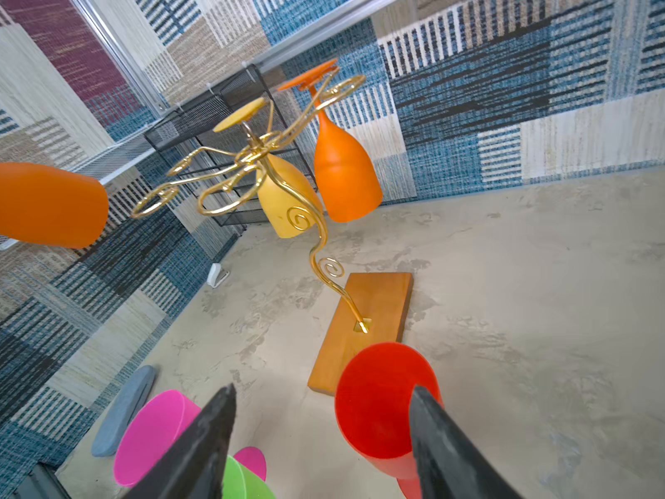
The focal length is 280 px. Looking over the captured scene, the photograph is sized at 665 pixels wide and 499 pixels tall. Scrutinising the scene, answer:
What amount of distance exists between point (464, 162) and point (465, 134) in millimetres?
57

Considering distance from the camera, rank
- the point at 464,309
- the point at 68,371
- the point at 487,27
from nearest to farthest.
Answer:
the point at 464,309 → the point at 487,27 → the point at 68,371

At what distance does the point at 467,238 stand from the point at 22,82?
3.172 ft

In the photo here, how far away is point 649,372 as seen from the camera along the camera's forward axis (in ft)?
0.987

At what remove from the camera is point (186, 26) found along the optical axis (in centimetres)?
60.9

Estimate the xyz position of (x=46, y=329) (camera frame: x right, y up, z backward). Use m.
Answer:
(-0.630, -0.164, -0.593)

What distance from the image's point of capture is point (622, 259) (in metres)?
0.388

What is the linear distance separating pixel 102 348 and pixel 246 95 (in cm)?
67.0

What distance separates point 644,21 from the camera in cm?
40.2

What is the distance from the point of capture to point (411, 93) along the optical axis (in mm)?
559

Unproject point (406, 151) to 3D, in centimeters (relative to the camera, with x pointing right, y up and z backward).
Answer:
(16.5, 20.6, -63.8)

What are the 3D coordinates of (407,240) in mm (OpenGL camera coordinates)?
(153, 18, -588)

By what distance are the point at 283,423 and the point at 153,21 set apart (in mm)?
836

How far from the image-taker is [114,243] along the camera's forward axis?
706mm

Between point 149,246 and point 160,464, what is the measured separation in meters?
0.862

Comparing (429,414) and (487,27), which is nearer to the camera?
(429,414)

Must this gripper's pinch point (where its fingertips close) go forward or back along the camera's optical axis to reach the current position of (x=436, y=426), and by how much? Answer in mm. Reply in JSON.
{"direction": "back", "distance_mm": 18}

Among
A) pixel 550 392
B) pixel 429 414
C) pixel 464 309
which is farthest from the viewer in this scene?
pixel 464 309

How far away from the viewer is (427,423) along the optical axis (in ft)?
0.271

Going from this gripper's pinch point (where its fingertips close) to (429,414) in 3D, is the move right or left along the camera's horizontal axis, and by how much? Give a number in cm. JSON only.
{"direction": "right", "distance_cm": 3.1}

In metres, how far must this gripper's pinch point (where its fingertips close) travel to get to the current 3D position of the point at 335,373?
0.345

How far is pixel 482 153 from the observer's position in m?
0.581

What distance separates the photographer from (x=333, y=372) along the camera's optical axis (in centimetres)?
42.1

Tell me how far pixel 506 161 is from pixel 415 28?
0.962ft

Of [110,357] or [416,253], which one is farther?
[110,357]

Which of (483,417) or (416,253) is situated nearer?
(483,417)

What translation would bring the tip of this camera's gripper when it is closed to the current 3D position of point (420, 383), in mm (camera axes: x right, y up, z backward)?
(79, -58, -151)
